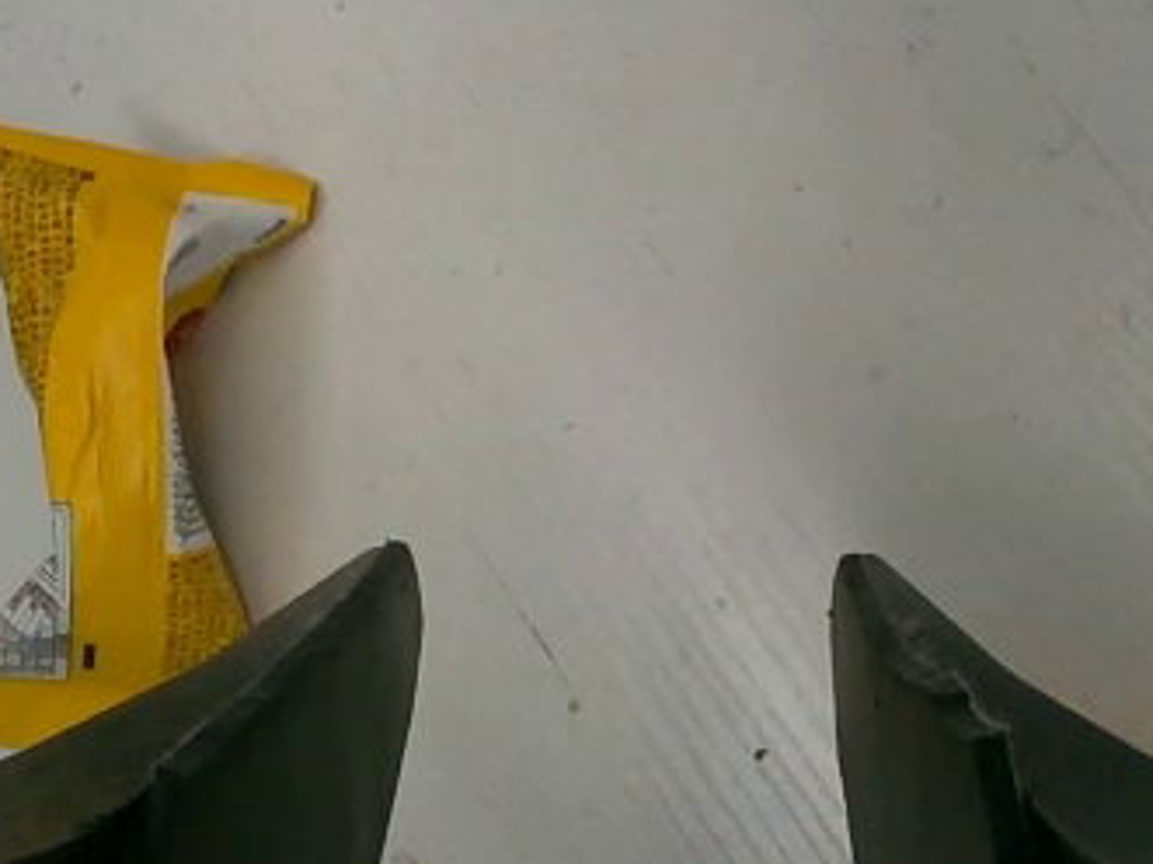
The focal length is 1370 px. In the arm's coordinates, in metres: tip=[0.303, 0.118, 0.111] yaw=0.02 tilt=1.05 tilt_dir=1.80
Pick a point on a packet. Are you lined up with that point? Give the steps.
Packet: pixel (116, 242)
Where the gripper would land, going straight down: (827, 596)
Error right in the image ≈ -0.126 m
Error up in the image ≈ 0.064 m
Image right, in the arm's axes = (cos(yaw), sin(yaw)) = (cos(0.02), sin(0.02)) = (1.000, 0.020)
Image up, in the arm's axes = (-sin(yaw), cos(yaw)) = (-0.020, 1.000)
Move = error right · image right + error up · image up = -0.126 · (1.000, 0.020) + 0.064 · (-0.020, 1.000) = (-0.127, 0.061) m
Goal = tip + move = (0.303, 0.118) + (-0.127, 0.061) = (0.176, 0.179) m
Length of the move = √((-0.127)² + 0.061²) = 0.141 m
Lined up (within 0.02 m)? 0.141 ≥ 0.02, so no
